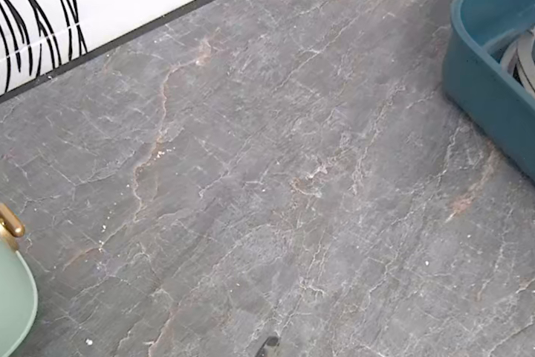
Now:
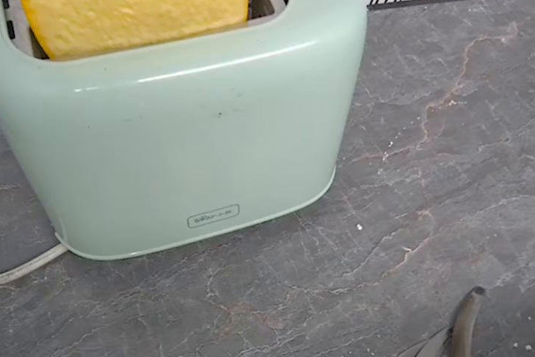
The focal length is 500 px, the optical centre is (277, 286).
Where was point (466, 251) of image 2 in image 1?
[211, 316]
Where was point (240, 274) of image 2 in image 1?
out of view
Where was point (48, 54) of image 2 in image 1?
out of view
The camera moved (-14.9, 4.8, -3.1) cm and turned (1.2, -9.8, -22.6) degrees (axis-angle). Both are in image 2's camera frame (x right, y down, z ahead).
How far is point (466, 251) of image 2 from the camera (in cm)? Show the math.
Match in image 1: (211, 316)
Lens distortion: small
Without the rotation = (211, 316) rotated by (-1.2, 9.8, 22.6) degrees = (286, 315)
Shift in x = 286 − 466 = -180 px
Pixels from centre = 286 − 277 = 9 px
Depth = (focal length × move right − pixels from centre × move ahead) ÷ shift = (500 × (-14.9) − 9 × (-3.1)) ÷ (-180) = (-7450 − (-27.9)) ÷ (-180) = -7422.1 ÷ (-180) = 41.2 cm
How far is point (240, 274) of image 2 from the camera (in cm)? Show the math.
Match in image 1: out of view, so can't triangulate
Depth by eye ≈ 39.0 cm
